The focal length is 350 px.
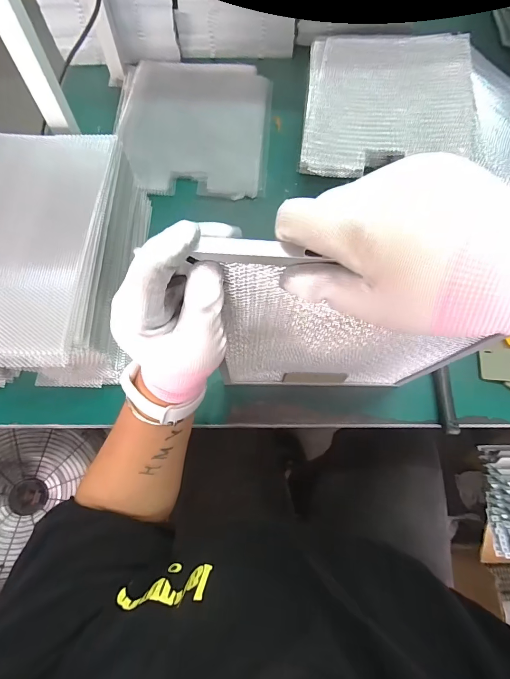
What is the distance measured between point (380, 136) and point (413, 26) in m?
0.41

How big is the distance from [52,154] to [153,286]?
420mm

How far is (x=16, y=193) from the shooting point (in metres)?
0.47

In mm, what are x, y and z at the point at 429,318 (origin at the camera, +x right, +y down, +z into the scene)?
(83, -10, 169)

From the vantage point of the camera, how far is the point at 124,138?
2.137 ft

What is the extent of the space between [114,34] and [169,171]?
355 mm

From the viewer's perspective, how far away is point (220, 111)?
2.346 feet

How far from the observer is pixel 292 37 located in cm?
77.2

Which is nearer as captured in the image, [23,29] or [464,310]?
[464,310]

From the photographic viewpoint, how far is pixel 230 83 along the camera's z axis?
745mm

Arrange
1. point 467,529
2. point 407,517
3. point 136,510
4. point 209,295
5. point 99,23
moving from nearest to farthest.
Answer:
point 209,295 → point 136,510 → point 407,517 → point 99,23 → point 467,529

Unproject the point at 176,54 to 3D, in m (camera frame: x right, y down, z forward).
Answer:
(-0.168, -0.615, 0.766)

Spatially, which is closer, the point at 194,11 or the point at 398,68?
the point at 398,68

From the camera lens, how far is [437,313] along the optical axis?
0.17m

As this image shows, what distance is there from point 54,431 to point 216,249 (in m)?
0.89

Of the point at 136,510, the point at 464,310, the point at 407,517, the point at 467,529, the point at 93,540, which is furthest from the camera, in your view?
the point at 467,529

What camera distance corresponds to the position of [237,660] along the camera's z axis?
0.651 feet

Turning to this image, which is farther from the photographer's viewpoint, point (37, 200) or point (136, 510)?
point (37, 200)

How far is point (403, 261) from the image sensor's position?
0.16 metres

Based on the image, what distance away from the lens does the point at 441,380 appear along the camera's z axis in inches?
20.19

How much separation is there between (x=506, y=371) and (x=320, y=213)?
50.3cm

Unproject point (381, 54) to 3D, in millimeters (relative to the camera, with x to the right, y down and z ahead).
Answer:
(226, -509, 632)

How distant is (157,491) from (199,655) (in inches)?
5.81
